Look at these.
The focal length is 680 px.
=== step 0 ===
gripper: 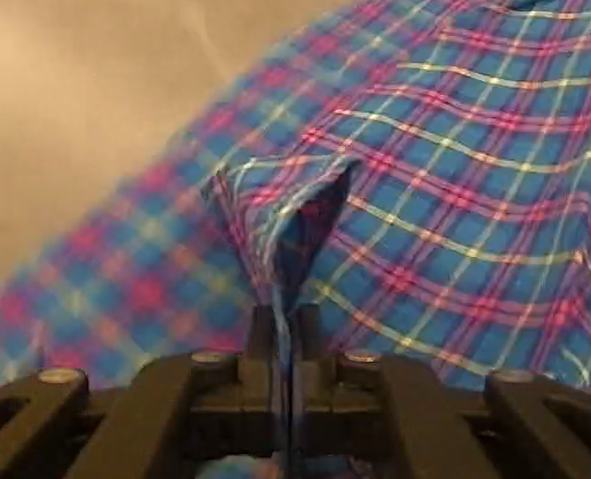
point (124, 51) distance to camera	27.1 cm
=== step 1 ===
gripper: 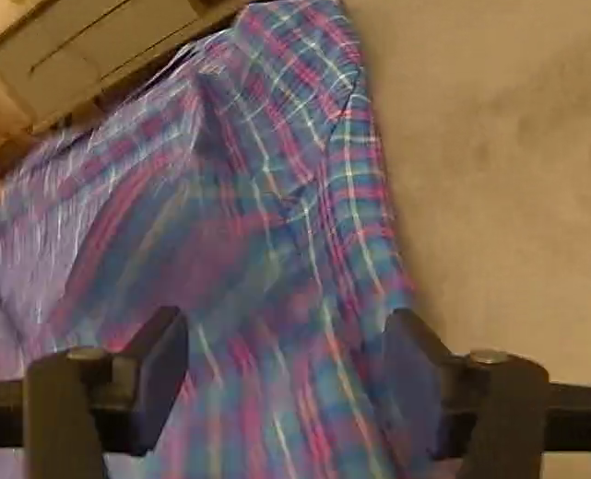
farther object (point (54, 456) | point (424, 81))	point (424, 81)
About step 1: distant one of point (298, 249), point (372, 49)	point (372, 49)
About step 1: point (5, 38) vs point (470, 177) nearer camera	point (470, 177)
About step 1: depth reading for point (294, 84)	37.0 cm
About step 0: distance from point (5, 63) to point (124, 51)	5.5 cm
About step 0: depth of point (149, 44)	27.3 cm
